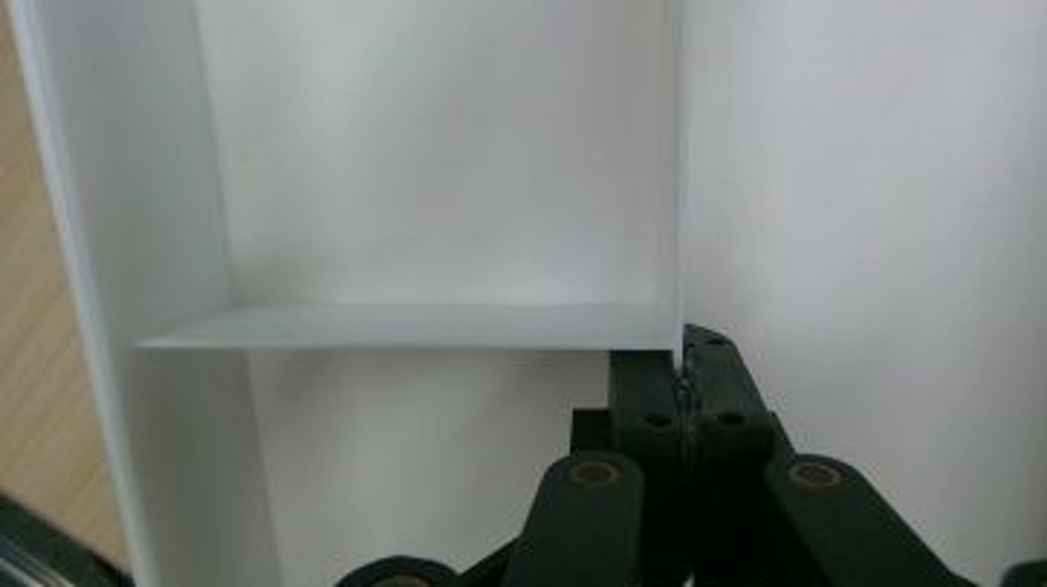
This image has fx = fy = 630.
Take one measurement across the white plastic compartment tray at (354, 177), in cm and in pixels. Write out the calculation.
True span: about 10.1 cm
Edges: (88, 345), (672, 345)
Apparent span = 672 - 88 = 584 px
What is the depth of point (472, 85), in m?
0.15
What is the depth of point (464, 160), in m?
0.15
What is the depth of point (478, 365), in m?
0.17
